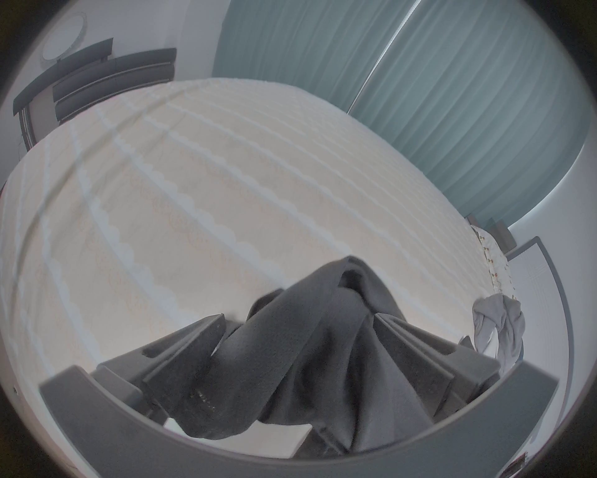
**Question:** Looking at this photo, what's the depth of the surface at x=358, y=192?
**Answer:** Looking through the camera, the surface at x=358, y=192 is about 27.8 cm away.

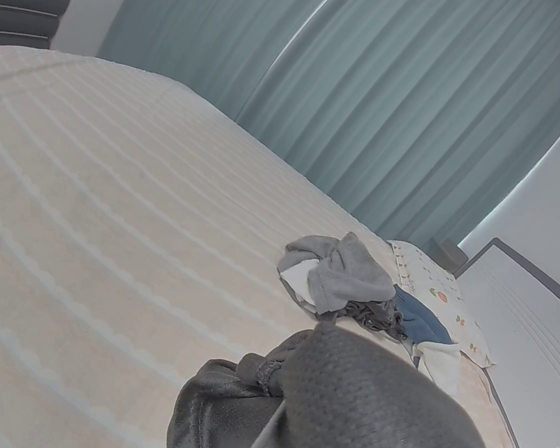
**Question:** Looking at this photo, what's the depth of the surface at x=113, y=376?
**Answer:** Looking through the camera, the surface at x=113, y=376 is about 20.7 cm away.

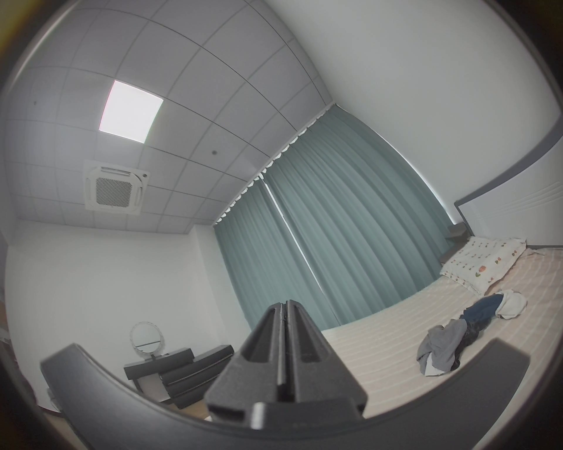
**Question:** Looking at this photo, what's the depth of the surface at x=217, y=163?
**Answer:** Looking through the camera, the surface at x=217, y=163 is about 201.2 cm away.

